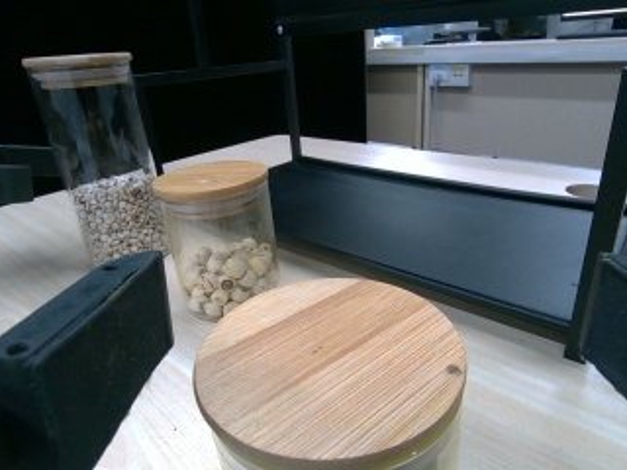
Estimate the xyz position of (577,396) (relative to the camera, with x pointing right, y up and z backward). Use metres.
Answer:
(0.131, -0.081, -0.204)

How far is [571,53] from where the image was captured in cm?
154.2

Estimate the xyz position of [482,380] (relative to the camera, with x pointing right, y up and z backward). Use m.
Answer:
(0.089, -0.077, -0.220)

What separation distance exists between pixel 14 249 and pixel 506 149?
188.1 centimetres

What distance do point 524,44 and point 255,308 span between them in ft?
6.115

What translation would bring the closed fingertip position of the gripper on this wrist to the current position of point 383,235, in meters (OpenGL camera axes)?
(0.046, 0.006, -0.255)

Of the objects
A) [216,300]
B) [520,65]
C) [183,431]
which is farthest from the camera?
[520,65]

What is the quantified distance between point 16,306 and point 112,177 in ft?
0.373

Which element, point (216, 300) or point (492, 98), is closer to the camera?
point (216, 300)

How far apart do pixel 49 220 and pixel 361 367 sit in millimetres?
471

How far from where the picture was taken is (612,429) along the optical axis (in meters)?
0.185

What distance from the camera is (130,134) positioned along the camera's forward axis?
0.325m

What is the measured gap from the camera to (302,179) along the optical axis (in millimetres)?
546

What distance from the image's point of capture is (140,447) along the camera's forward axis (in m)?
0.193

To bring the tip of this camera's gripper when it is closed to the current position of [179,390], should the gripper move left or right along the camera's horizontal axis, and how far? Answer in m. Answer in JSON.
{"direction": "left", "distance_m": 0.085}

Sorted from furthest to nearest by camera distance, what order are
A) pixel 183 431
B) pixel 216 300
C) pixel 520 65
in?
pixel 520 65, pixel 216 300, pixel 183 431

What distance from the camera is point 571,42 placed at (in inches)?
60.21

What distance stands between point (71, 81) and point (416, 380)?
0.997 ft

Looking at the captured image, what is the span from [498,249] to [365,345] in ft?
0.787

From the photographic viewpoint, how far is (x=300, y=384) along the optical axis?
4.56 inches

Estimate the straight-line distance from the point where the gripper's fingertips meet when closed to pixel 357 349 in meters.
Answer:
0.032

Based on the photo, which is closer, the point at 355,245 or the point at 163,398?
the point at 163,398

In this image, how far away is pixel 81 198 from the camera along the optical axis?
32.4 centimetres

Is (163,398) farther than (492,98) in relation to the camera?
No

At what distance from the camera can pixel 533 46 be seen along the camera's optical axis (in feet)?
5.254

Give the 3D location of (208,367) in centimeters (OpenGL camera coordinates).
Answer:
(-3.0, -3.8, -12.4)

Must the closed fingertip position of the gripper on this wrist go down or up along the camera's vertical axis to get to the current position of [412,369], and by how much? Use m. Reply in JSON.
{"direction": "down", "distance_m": 0.031}
